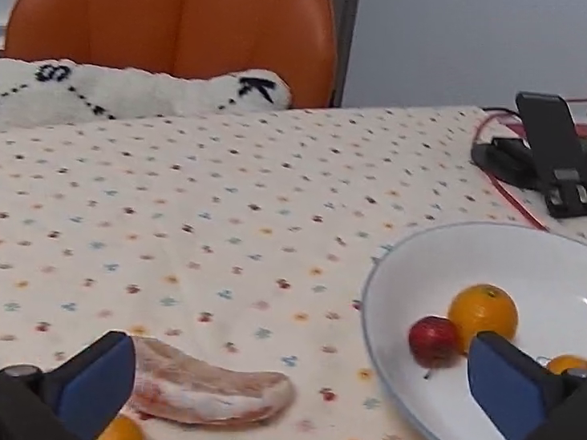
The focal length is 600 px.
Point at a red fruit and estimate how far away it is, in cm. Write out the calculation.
Pixel: (432, 337)
Endpoints: (408, 345), (457, 339)
Span in the image = sqrt((457 - 408)^2 + (345 - 339)^2) = 49 px
Real span ≈ 2.5 cm
Depth = focal length * real span / span in the image = 600 * 2.5 / 49 = 30.6 cm
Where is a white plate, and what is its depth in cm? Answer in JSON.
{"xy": [580, 300], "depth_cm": 34.6}
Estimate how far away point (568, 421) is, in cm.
8.0
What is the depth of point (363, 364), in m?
0.305
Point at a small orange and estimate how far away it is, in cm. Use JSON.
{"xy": [481, 308], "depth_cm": 29.8}
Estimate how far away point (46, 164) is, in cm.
44.3
